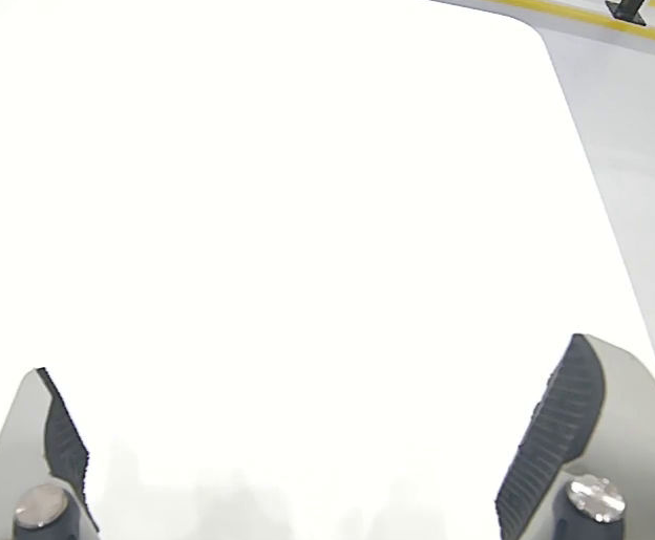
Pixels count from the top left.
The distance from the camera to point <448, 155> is 12.6 inches.
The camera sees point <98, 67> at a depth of 12.6 inches.
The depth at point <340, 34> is 15.3 inches.
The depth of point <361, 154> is 12.1 inches.
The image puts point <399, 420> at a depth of 8.1 inches.
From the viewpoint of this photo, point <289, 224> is 10.3 inches away.
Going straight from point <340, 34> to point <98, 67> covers 6.8 inches.
